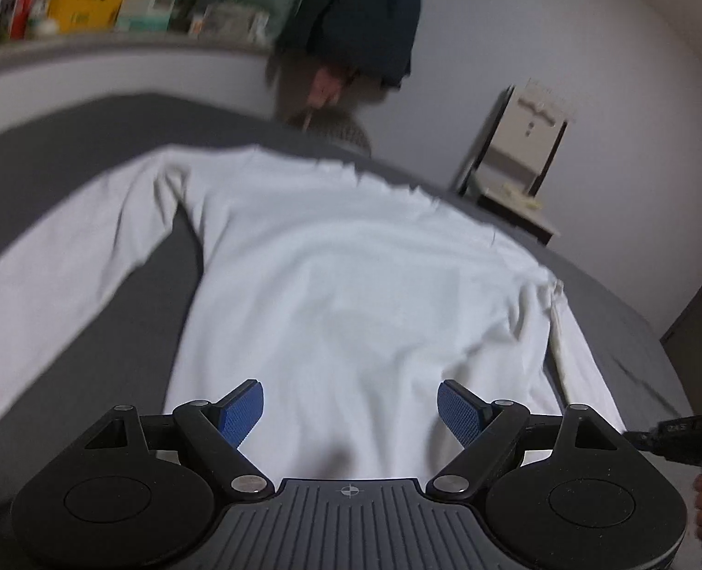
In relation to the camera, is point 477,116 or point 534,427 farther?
point 477,116

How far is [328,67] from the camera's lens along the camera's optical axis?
1276 millimetres

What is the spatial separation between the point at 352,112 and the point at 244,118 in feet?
3.87

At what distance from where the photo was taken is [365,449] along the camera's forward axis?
0.607 feet

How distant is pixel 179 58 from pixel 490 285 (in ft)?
3.43

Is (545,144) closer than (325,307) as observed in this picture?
No

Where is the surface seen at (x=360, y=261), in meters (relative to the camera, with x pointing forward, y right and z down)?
(0.321, 0.009, -0.021)

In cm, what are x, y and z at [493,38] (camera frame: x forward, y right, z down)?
(131.7, 70.6, -124.7)

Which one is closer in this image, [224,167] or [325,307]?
[325,307]

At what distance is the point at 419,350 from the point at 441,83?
5.517 feet

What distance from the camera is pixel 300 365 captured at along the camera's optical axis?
0.21 m

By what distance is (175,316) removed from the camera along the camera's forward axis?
215 millimetres

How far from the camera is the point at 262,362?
20.5cm

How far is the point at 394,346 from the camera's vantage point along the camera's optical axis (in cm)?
25.6

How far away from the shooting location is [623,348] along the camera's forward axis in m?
0.42

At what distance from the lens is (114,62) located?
58.4 centimetres

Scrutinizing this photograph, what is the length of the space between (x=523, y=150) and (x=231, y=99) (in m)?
1.37

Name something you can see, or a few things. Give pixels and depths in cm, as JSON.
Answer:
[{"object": "white long-sleeved shirt", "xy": [350, 282], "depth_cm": 29.5}, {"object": "chair", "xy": [520, 157], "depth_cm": 153.2}]
